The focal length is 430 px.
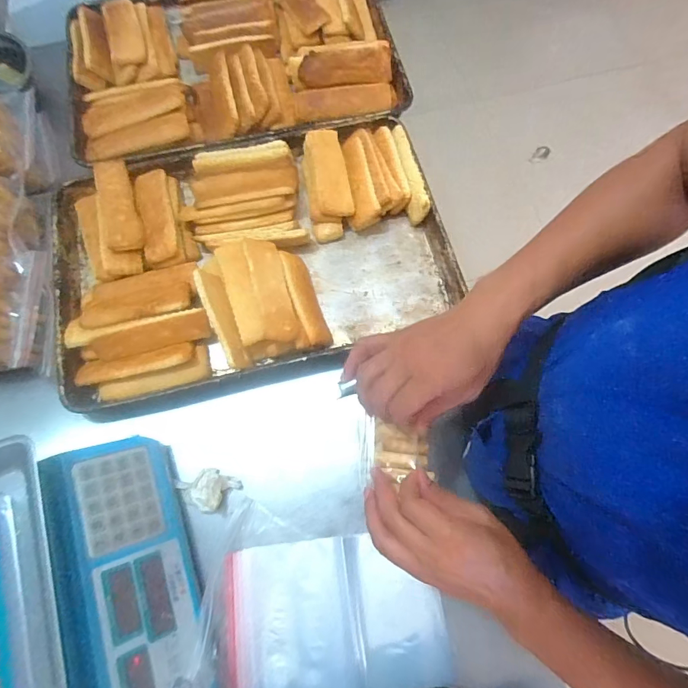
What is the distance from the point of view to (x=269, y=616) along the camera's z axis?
1.805 feet

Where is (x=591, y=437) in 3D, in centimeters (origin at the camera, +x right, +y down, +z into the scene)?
(18.9, 7.1, 32.8)

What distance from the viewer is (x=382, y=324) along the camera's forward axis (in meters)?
0.670

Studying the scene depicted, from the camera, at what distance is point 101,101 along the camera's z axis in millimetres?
771

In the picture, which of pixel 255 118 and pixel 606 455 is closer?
pixel 606 455

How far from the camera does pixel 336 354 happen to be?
620 millimetres

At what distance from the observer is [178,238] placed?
70.5cm

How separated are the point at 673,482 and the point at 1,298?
77.5 centimetres

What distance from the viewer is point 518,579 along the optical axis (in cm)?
35.6

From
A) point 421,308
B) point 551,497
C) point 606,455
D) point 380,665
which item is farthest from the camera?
point 421,308

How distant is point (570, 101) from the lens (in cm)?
181.5

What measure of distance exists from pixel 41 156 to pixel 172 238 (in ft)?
1.071

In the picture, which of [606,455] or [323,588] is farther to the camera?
[323,588]

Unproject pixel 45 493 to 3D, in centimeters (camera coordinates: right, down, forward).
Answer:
(-35.1, 17.6, 50.5)

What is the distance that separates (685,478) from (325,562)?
0.443 metres

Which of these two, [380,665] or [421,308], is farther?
[421,308]

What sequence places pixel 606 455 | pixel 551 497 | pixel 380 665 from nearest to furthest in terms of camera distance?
pixel 606 455 → pixel 551 497 → pixel 380 665

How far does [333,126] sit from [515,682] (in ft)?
2.803

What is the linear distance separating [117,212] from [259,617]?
62.4 centimetres

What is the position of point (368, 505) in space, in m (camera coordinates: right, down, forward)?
(0.023, 0.154, 0.412)

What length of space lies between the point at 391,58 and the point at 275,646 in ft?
3.099

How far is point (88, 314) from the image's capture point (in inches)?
24.73

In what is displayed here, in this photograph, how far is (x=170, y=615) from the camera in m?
0.512
